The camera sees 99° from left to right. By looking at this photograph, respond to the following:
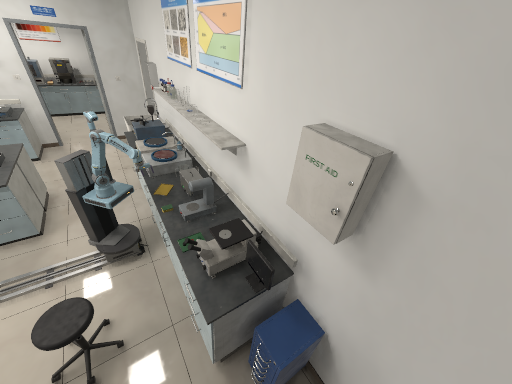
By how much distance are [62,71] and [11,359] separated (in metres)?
6.660

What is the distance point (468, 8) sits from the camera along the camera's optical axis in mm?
595

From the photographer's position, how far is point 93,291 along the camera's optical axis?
7.156 ft

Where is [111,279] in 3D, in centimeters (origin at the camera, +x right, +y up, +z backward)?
(-153.4, -92.9, -230.1)

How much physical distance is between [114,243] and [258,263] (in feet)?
5.999

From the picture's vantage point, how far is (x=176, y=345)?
1872 millimetres

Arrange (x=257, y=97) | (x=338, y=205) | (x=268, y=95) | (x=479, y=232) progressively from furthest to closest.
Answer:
(x=257, y=97)
(x=268, y=95)
(x=338, y=205)
(x=479, y=232)

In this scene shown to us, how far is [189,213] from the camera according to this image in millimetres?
1977

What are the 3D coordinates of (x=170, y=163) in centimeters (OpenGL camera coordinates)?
(-100.8, 33.6, -255.5)

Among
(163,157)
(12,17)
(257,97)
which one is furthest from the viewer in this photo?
(12,17)

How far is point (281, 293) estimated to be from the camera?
173.0cm

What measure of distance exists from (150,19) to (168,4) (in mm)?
1028

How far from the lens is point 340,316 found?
1.341m

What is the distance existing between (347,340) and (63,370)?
206.8 cm

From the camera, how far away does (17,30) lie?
17.123 feet

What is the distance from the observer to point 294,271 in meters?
1.643

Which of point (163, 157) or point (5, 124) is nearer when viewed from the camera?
point (163, 157)

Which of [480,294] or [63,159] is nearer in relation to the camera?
[480,294]

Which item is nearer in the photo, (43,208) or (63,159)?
(63,159)

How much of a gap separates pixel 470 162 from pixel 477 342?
650 mm

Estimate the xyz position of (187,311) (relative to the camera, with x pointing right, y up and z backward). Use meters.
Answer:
(-0.666, -1.163, -2.109)

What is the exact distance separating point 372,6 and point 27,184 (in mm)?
3792

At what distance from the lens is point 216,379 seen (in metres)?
1.711
